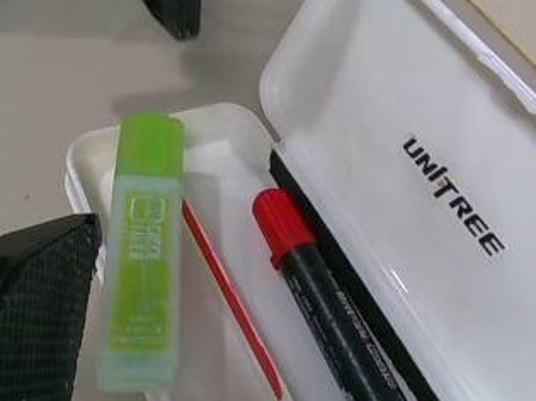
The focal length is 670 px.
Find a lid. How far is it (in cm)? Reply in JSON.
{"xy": [427, 155], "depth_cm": 23.7}
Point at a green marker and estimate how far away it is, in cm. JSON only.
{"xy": [140, 333], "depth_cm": 20.0}
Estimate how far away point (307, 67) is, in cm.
28.1
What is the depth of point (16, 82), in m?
0.32
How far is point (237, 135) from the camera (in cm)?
30.9
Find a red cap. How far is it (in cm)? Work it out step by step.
Location: (276, 214)
Endpoints: (263, 233), (298, 212)
Apparent span = √((298 - 263)² + (233 - 212)²) = 41 px
Real span ≈ 1.6 cm
Depth = focal length · real span / apparent span = 670 · 1.6 / 41 = 26.1 cm
